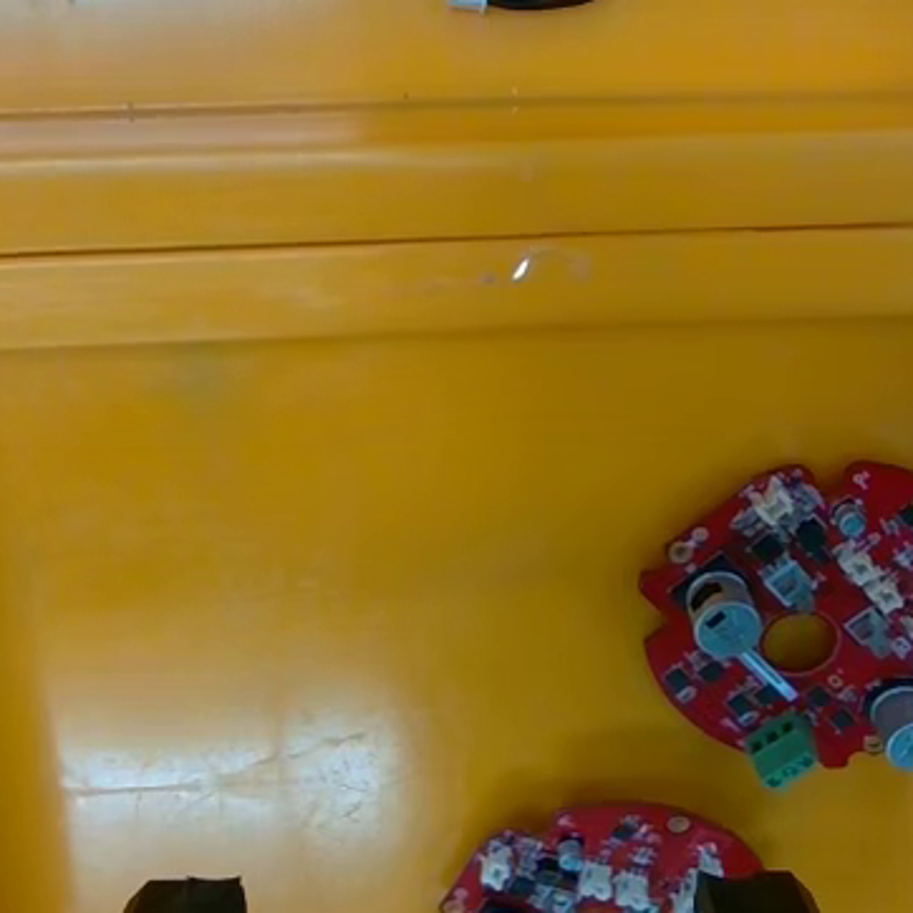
Tell me how wide the green terminal block at (778, 752) is. Report lengths in centimetres. Just the number.
1.7
Quick one: depth of the red circuit board at (646, 871)? Report lengths in centimetres. Just the number.
27.0
